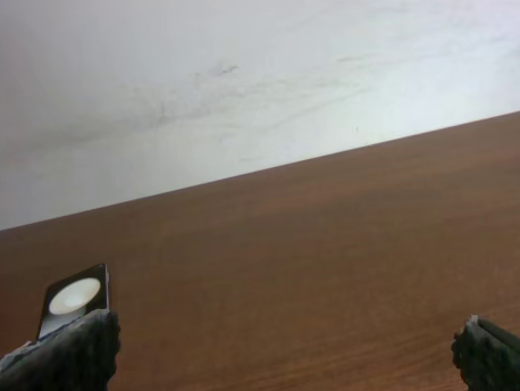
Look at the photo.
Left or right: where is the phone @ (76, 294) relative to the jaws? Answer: Left.
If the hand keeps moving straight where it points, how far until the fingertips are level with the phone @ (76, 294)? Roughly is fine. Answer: 0.26 meters.
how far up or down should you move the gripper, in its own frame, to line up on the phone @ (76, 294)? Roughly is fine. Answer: Down 0.21 meters.
